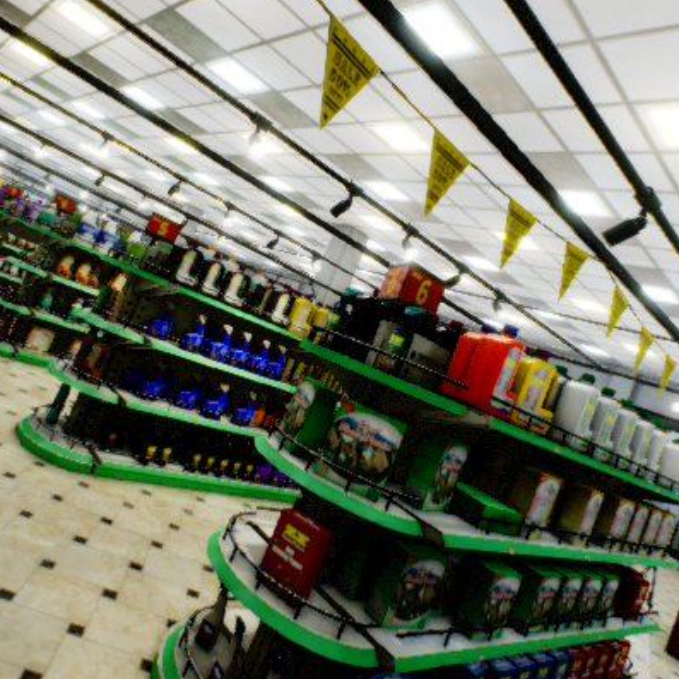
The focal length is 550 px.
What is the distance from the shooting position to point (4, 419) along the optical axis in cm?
542

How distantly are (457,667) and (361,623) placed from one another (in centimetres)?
123

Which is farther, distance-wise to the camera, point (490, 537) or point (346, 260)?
point (346, 260)

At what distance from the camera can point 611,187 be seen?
21.8 ft

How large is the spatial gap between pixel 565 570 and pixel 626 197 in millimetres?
4681

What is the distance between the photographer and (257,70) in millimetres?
7057

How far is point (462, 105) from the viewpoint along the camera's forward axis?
1878mm

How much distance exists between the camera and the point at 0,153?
11839 millimetres

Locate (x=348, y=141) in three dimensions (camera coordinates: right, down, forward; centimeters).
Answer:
(12, -311, 830)

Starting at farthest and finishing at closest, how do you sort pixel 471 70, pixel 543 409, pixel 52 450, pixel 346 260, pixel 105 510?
pixel 346 260
pixel 471 70
pixel 52 450
pixel 105 510
pixel 543 409

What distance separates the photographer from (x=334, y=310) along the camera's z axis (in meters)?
3.10

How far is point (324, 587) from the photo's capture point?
3.04 m

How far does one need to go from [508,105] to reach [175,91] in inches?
236

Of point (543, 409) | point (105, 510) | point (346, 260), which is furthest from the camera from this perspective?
point (346, 260)

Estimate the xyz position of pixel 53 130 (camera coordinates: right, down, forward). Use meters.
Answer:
(-9.36, -6.85, 16.82)

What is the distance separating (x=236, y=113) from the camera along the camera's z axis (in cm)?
895

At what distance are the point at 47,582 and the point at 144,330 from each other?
2.65m

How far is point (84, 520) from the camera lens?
4.20 meters

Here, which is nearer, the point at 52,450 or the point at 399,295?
the point at 399,295

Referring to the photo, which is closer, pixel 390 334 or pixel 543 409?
pixel 390 334

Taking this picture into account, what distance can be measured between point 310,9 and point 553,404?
440 cm

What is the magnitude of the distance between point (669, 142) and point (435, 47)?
2.43 m

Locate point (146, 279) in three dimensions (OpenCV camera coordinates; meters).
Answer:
(-1.93, -0.61, 5.30)
